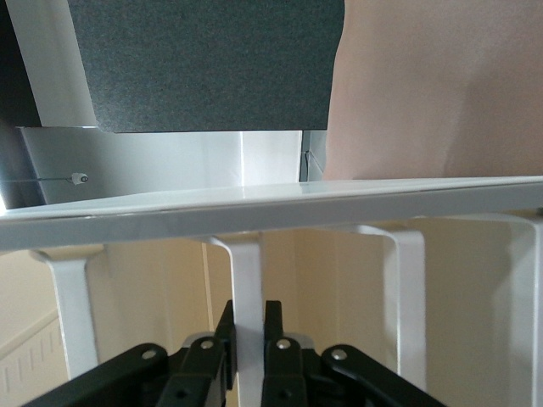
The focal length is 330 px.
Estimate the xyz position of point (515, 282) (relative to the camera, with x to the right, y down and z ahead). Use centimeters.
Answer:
(11.8, 3.7, 16.0)

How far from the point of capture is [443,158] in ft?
0.848

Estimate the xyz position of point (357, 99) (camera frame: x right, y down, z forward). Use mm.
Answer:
(111, -143, 435)

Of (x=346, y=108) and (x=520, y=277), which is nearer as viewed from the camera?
(x=520, y=277)

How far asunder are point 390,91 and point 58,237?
1.078ft

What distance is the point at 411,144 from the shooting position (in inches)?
12.04

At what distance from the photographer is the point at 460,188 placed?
129mm

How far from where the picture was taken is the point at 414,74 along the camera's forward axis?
29.5 centimetres

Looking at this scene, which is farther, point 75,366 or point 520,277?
point 520,277

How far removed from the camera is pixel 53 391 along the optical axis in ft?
0.303

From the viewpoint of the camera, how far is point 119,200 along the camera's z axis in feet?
0.717

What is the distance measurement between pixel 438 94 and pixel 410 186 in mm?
171

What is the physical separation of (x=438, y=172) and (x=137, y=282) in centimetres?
23.5

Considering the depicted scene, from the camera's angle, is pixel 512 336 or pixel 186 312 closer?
pixel 512 336

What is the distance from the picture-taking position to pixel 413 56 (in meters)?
0.295

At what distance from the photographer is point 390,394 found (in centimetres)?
9.1

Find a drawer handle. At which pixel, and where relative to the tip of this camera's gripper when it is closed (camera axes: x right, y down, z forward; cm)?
(247,297), offset (0.0, -2.6, -3.3)

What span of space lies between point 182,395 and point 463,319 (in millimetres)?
177
